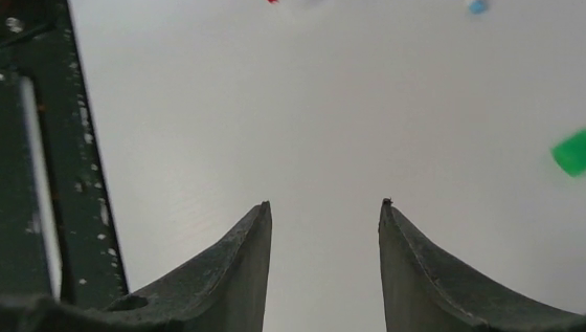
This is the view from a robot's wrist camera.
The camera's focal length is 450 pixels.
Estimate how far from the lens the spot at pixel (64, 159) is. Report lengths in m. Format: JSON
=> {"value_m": 0.426}
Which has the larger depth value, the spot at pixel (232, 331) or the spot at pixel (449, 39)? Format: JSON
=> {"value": "spot at pixel (449, 39)"}
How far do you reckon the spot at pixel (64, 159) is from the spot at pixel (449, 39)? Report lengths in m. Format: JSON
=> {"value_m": 0.358}
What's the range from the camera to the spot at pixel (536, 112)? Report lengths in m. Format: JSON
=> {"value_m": 0.338}
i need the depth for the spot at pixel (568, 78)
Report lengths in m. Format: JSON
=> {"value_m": 0.339}
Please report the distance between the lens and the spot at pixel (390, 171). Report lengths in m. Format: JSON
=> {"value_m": 0.352}
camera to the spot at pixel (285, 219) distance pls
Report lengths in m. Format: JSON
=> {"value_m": 0.362}
